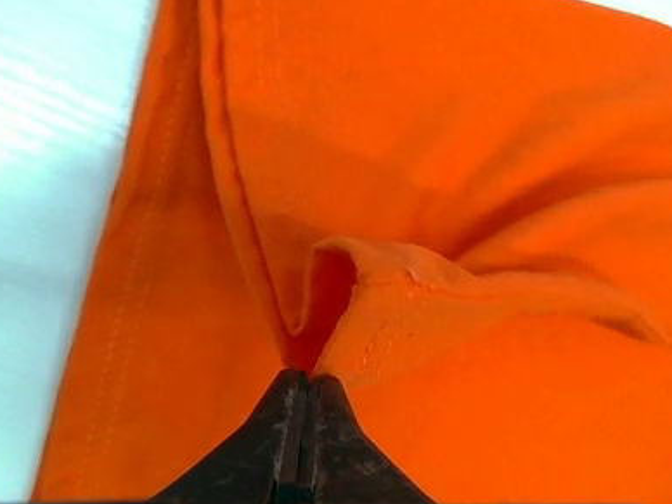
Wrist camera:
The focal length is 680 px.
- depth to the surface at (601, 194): 10.4 in.
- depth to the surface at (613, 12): 10.5 in.
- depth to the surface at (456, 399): 10.2 in.
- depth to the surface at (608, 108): 10.4 in.
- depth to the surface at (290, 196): 8.9 in.
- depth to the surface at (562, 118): 10.2 in.
